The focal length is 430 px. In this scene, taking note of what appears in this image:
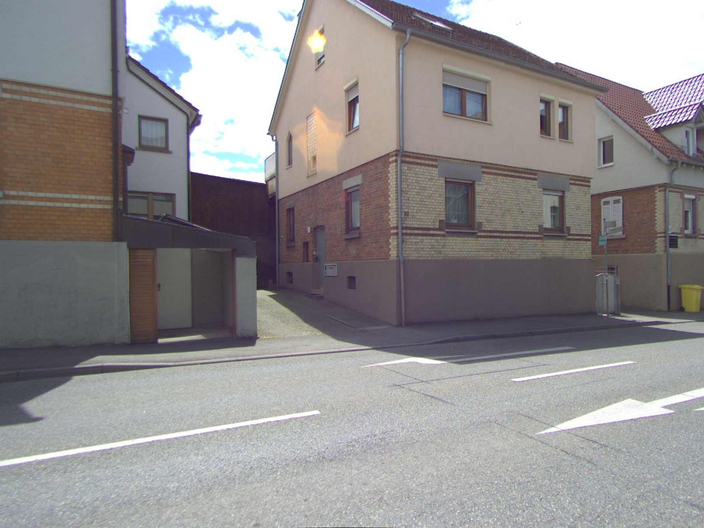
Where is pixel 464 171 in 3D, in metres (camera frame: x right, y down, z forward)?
(3.29, -2.58, 12.66)

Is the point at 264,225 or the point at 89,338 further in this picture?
the point at 264,225

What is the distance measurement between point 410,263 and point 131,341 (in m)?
6.84

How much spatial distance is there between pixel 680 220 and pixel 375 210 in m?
16.2

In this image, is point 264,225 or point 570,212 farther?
point 264,225

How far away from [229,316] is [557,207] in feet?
37.6

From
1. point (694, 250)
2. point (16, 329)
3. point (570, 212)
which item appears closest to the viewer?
point (16, 329)

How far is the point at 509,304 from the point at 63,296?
1164cm

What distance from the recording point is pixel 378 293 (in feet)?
39.6

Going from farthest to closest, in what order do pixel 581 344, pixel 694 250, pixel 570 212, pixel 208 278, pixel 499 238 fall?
pixel 694 250, pixel 570 212, pixel 499 238, pixel 208 278, pixel 581 344

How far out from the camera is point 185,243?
888 centimetres

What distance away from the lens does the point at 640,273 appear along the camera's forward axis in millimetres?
18650

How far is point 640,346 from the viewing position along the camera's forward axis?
874 centimetres

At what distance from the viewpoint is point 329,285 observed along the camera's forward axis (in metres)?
14.6

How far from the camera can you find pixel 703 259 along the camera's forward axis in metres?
19.8

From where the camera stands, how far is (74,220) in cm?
790

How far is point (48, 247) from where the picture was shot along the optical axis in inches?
302

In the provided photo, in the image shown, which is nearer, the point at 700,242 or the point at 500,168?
the point at 500,168

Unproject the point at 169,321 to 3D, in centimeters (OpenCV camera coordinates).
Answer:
(-452, 137, 1068)

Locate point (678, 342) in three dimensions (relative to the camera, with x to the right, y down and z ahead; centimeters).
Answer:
(694, 161, 924)

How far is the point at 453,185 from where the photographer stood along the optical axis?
42.8 ft

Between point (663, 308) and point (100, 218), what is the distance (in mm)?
20073

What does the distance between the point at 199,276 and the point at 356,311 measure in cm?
444
